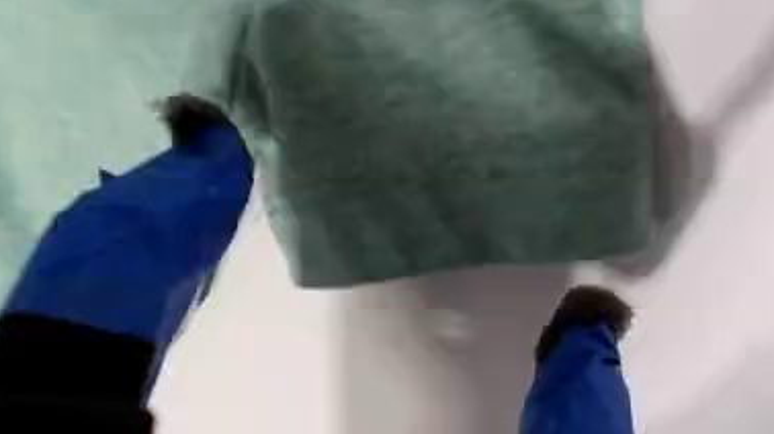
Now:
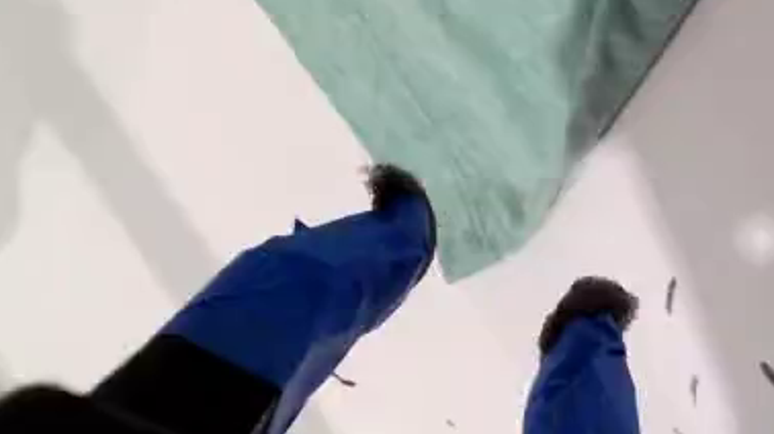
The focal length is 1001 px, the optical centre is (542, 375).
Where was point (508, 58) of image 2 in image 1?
out of view
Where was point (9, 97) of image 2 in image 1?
out of view
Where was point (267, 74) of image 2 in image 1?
out of view
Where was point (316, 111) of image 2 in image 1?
out of view
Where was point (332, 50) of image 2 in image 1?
out of view
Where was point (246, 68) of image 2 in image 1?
out of view
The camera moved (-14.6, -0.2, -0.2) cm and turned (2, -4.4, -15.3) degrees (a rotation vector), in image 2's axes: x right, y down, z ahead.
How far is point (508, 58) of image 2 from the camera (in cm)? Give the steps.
Match in image 1: out of view, so can't triangulate
Depth ~ 27.4 cm
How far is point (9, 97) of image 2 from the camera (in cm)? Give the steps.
Match in image 1: out of view, so can't triangulate
Depth ~ 35.1 cm
